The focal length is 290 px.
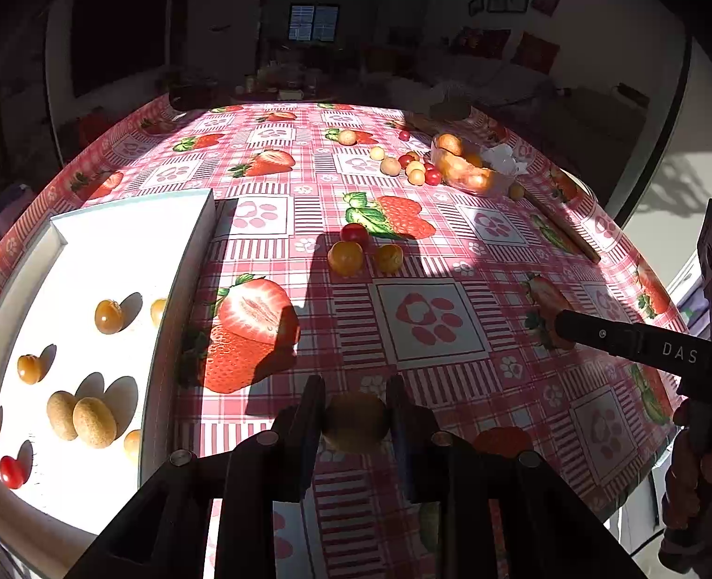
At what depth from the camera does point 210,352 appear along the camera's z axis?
5.84 inches

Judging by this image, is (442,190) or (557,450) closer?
(557,450)

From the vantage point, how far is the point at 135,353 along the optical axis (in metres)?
0.13

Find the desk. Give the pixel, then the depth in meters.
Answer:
(446, 317), 0.192 meters

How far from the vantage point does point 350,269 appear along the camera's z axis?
192mm

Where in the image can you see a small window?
[313, 23]

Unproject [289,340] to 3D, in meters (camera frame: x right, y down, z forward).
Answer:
(-0.039, 0.029, 0.163)

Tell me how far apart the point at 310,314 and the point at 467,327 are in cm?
10.6

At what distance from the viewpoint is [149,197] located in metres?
0.19

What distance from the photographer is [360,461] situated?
122mm

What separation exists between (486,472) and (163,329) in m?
0.14

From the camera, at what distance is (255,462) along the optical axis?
0.06 meters

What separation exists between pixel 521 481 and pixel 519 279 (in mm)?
222

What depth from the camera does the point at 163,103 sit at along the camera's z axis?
17.31 inches

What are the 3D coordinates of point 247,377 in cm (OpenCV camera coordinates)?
(-5.9, 4.7, 14.3)

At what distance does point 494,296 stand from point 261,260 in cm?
18.2

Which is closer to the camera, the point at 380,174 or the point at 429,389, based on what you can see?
the point at 429,389

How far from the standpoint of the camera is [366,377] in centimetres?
15.4

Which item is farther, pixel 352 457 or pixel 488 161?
pixel 488 161
